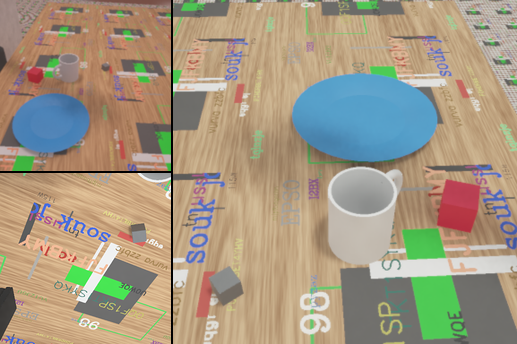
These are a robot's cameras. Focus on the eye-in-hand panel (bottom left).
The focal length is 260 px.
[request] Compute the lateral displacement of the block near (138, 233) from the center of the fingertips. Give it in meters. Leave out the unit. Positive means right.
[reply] +0.041
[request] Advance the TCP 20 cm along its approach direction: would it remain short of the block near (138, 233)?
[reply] yes
